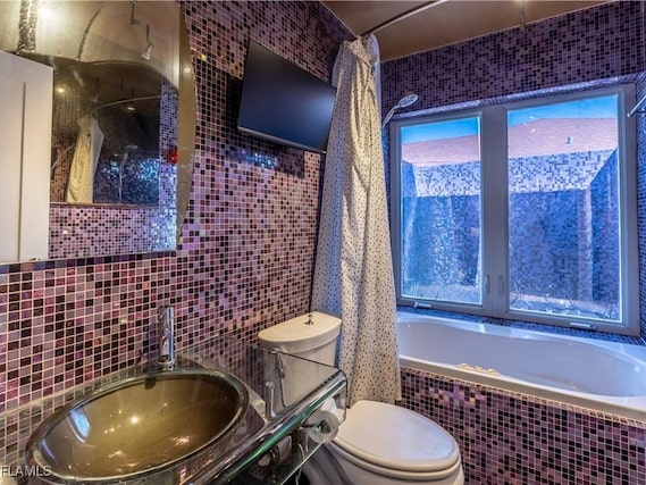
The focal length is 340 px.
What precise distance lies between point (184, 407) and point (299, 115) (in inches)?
49.8

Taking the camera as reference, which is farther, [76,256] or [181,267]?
[181,267]

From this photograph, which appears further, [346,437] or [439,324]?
[439,324]

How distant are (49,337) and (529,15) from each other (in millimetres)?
2844

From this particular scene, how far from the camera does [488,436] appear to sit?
157 centimetres

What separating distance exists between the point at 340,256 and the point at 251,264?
0.47 m

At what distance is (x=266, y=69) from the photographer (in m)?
1.45

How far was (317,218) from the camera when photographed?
1969 mm

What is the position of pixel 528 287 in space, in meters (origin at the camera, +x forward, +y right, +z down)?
(2.35, 1.44, 0.32)

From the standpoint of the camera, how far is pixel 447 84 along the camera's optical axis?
2.45 meters

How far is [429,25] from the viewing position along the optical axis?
2.19 m

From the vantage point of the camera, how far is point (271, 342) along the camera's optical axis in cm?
144

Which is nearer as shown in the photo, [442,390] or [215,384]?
[215,384]

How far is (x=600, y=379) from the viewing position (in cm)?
189

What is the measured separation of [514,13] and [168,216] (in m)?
2.29

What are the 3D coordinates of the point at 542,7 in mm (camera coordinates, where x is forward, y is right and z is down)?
(1991, 1303, -1396)

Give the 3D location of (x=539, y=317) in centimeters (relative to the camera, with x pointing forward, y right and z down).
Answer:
(230, 149, 51)

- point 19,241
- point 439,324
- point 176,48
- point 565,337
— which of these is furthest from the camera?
point 439,324

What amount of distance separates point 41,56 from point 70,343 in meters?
0.79

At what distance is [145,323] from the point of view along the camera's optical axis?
3.89ft

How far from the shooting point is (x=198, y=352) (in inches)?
49.1

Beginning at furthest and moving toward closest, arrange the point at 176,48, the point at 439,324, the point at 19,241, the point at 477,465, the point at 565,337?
the point at 439,324 > the point at 565,337 > the point at 477,465 > the point at 176,48 > the point at 19,241

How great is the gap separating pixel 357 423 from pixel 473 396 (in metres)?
0.59
